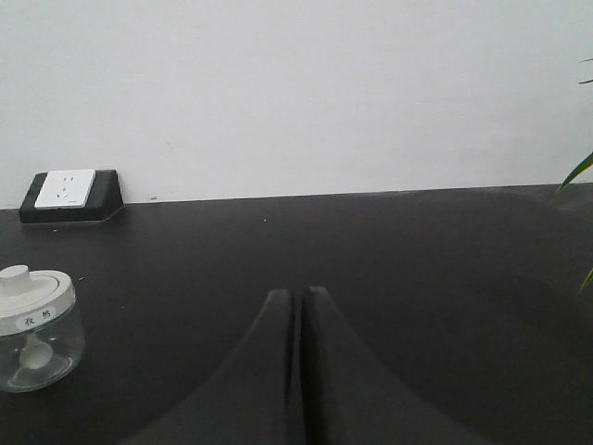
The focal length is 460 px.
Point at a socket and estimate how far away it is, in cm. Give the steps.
Position in the image: (67, 187)
Opposite edges: (41, 189), (90, 189)
Size in pixels = 90 − 41 = 49 px
Actual size ≈ 8.8 cm
Depth = focal length × actual size ÷ size in pixels = 460 × 8.8 ÷ 49 = 82.6 cm
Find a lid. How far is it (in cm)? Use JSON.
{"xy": [35, 297], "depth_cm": 38.0}
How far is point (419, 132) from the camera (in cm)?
84.9
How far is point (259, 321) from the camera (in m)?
0.10
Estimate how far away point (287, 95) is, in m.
0.82
